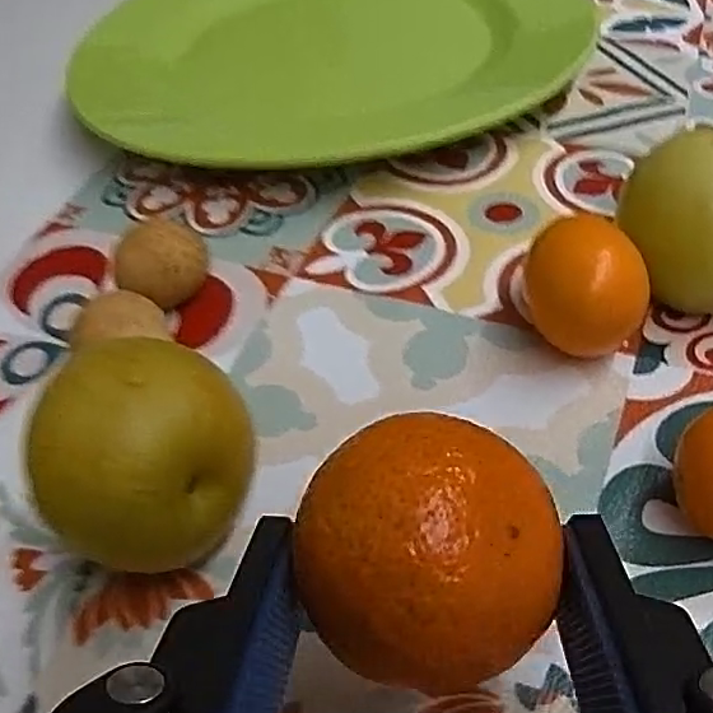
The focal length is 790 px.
> Advising a photographer using on-camera flash on two matching objects: which risks being underexposed, the large yellow-green fruit at (704, 204) or the small orange at (428, 531)?
the large yellow-green fruit
> Does nudging the small orange at (428, 531) on its right side, as the camera sees it, move it farther or closer, relative to the large yellow-green fruit at (704, 204)?
farther
> A helper must lay a rope straight from the camera to one object. Which requires the longest rope, the large yellow-green fruit at (704, 204) or the small orange at (428, 531)?
the large yellow-green fruit
> In the camera image, which one lacks the other on its right side: the small orange at (428, 531) or the large yellow-green fruit at (704, 204)?
the large yellow-green fruit
